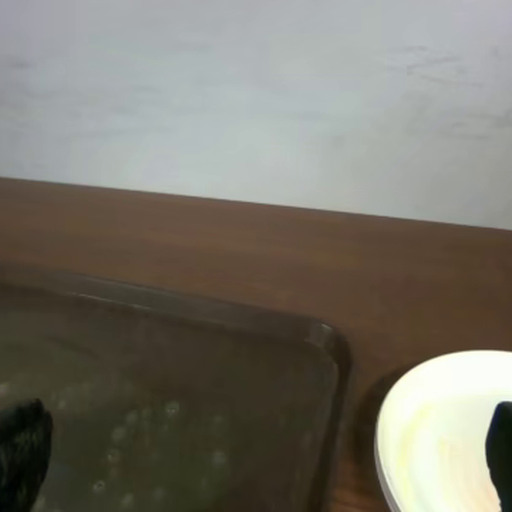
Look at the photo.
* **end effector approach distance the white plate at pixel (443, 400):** 17.4 centimeters
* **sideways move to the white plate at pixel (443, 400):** 12.0 centimeters to the right
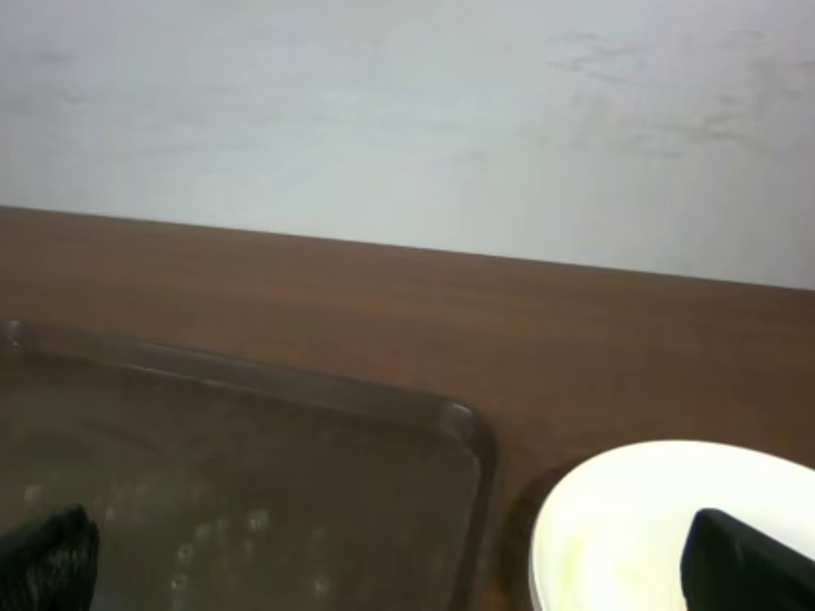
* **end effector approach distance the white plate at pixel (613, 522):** 16.7 centimeters
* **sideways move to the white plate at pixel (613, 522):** 11.3 centimeters to the right
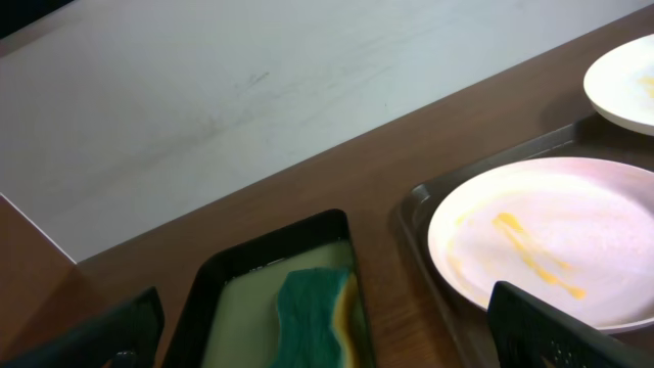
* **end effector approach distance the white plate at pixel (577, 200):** 18.9 centimeters
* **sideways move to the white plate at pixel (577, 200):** 22.5 centimeters to the right
